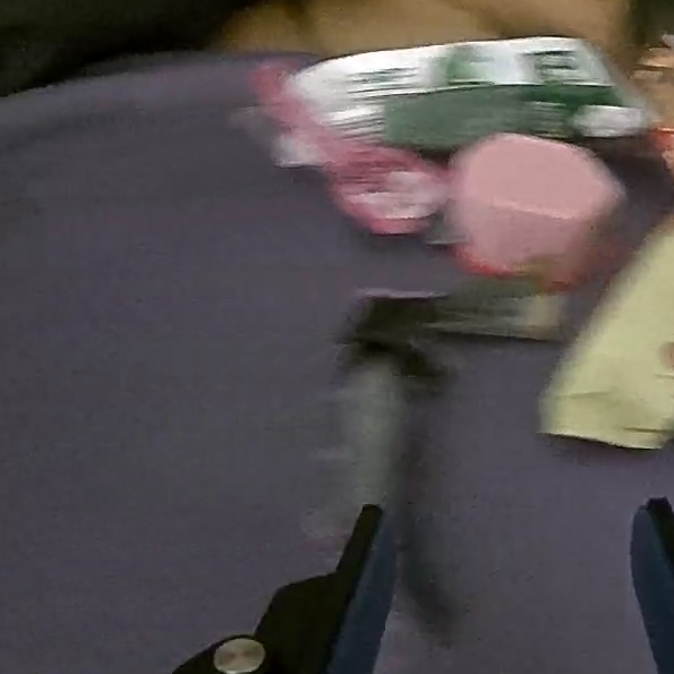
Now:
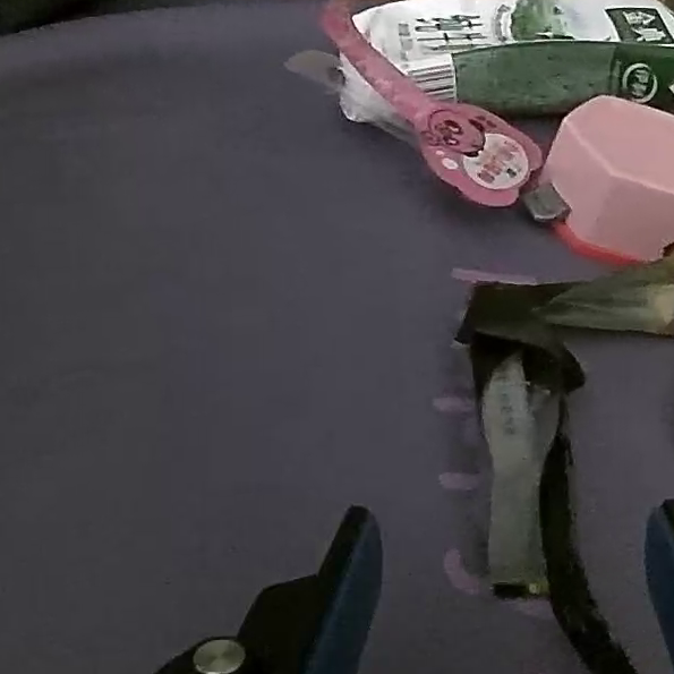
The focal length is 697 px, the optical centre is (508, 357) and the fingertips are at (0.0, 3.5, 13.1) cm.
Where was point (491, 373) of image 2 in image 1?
[366, 369]
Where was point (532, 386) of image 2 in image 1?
[407, 385]
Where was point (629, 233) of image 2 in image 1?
[513, 252]
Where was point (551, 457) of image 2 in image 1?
[416, 444]
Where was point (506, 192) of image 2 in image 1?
[410, 220]
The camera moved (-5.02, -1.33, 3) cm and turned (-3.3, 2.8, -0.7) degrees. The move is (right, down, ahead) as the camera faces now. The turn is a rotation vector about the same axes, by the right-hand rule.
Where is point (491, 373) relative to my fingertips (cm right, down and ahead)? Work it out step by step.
Same point in image 1: (366, 369)
Lens distortion: small
With the camera's turn undone = (366, 369) rotated by (3.3, -2.8, 0.7) degrees = (330, 327)
Disparity in x = 330 - 491 = -161 px
Pixels from centre = 330 - 508 = -178 px
Depth = (focal length * move right - pixels from centre * move ahead) / disparity = (697 * (-5.02) - (-178) * 3) / (-161) = (-3498.94 - (-534)) / (-161) = -2964.94 / (-161) = 18.4 cm
Right of the camera = (x - centre x) * depth / focal length = (491 - 508) * 18.4 / 697 = -0.4 cm
Down from the camera = (y - centre y) * depth / focal length = (373 - 357) * 18.4 / 697 = 0.4 cm
From the fingertips = (right, down, depth) - fingertips = (-0.4, 0.4, 18.4) - (0.0, 3.5, 13.1) = (-0.4, -3.1, 5.3) cm
Between the fingers? no
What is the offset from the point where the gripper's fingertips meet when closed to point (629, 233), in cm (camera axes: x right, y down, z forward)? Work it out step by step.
Same point in image 1: (513, 252)
Lens distortion: small
With the camera's turn undone = (513, 252) rotated by (3.3, -2.8, 0.7) degrees = (480, 210)
Disparity in x = 480 - 629 = -149 px
Pixels from centre = 480 - 508 = -28 px
Depth = (focal length * move right - pixels from centre * move ahead) / disparity = (697 * (-5.02) - (-28) * 3) / (-149) = (-3498.94 - (-84)) / (-149) = -3414.94 / (-149) = 22.9 cm
Right of the camera: about 4.1 cm
Down from the camera: about -4.2 cm
From the fingertips = (right, down, depth) - fingertips = (4.1, -4.2, 22.9) - (0.0, 3.5, 13.1) = (4.1, -7.7, 9.8) cm
Between the fingers? no
